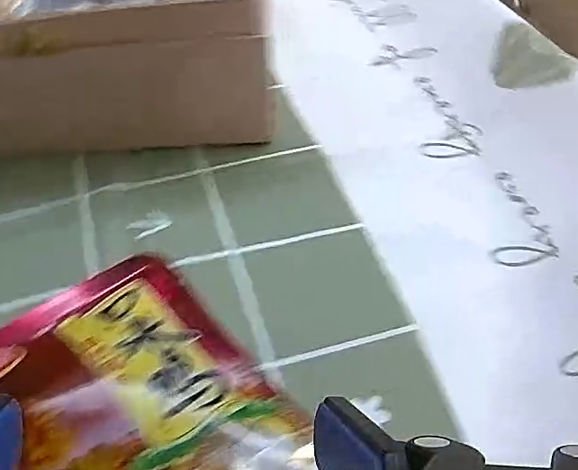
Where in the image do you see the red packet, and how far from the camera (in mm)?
column 134, row 435, 174 mm
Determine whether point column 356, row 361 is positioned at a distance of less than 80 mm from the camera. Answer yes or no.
no
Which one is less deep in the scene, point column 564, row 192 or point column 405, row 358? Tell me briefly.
Point column 405, row 358, it seems.
